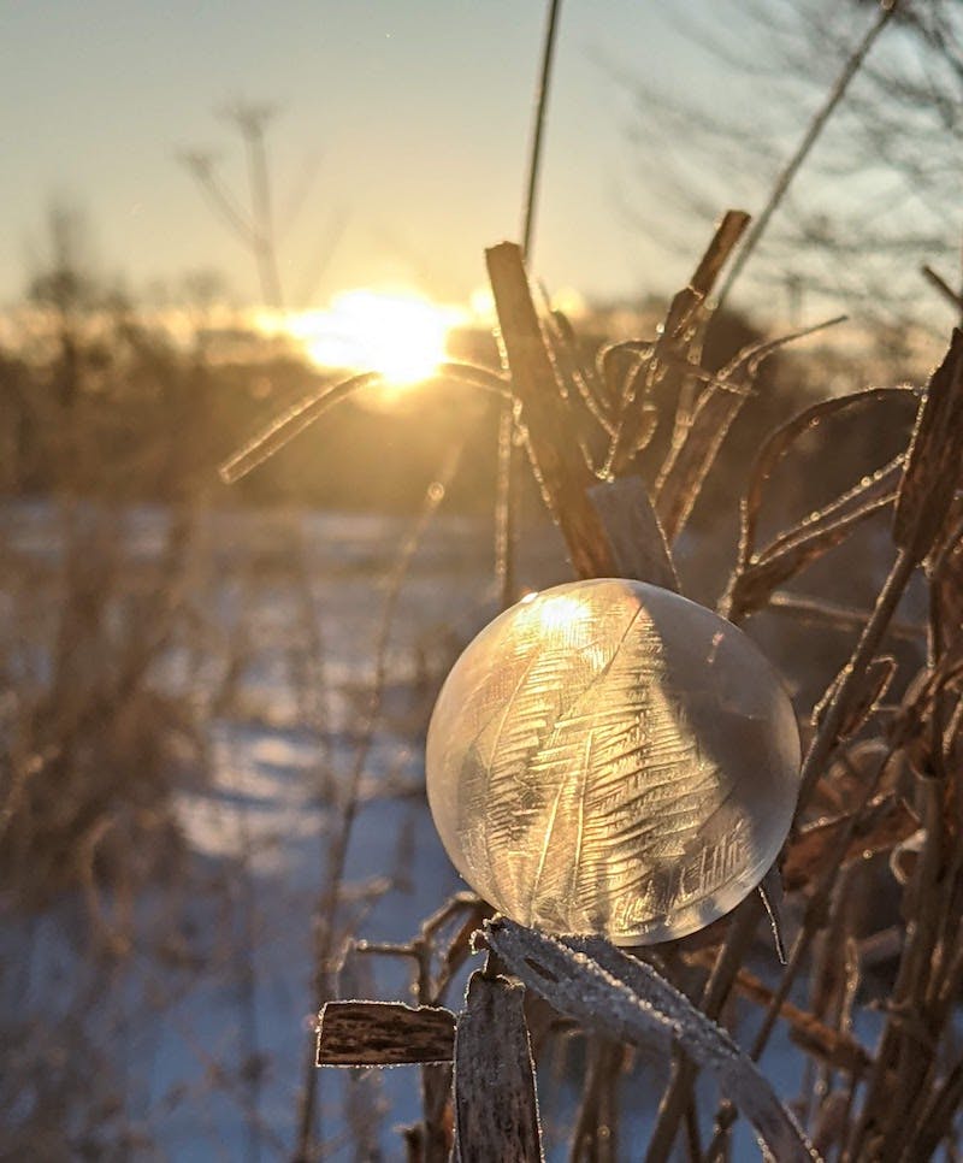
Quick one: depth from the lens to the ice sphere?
253 mm

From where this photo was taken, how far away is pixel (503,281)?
290 mm

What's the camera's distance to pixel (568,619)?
258 mm

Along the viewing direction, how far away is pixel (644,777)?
252 mm

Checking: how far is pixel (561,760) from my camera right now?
254 mm

